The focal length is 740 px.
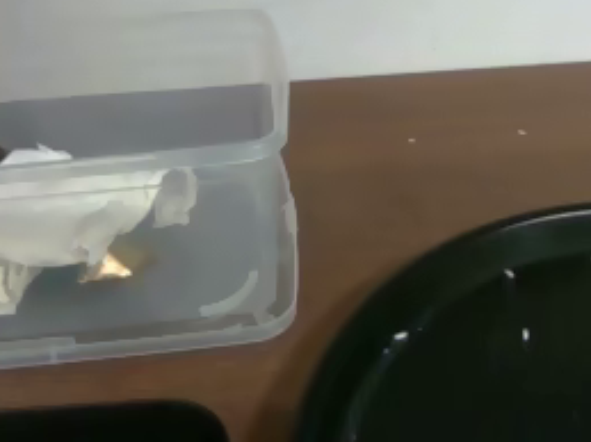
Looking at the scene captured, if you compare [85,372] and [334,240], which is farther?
[334,240]

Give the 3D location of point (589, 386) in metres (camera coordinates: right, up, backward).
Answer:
(0.129, -0.072, -0.325)

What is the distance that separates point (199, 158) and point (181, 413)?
0.098m

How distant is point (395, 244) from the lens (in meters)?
0.425

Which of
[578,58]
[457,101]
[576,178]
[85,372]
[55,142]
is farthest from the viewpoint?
[578,58]

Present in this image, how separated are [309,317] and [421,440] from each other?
92 mm

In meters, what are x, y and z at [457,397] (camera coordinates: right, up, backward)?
(0.070, -0.076, -0.324)

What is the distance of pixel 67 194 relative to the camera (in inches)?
12.41

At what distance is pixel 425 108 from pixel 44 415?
39.0 cm

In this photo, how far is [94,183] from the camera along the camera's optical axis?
1.017 ft

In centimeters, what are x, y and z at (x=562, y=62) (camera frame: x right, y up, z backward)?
(23.7, 14.0, -63.8)

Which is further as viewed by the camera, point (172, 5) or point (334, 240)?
point (172, 5)

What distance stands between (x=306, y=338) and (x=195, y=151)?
116 mm

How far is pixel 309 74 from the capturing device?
0.635 metres

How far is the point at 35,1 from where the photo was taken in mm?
593

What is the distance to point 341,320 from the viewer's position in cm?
37.5

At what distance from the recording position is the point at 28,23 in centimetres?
60.4

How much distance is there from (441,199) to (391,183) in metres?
0.037

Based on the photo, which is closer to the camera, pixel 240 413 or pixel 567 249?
pixel 240 413

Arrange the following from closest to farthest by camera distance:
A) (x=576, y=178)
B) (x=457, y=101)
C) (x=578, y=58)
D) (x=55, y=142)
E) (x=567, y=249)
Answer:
(x=567, y=249) → (x=576, y=178) → (x=55, y=142) → (x=457, y=101) → (x=578, y=58)

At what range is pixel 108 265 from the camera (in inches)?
13.74

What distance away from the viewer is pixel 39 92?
0.505 metres

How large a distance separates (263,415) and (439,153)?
0.832ft
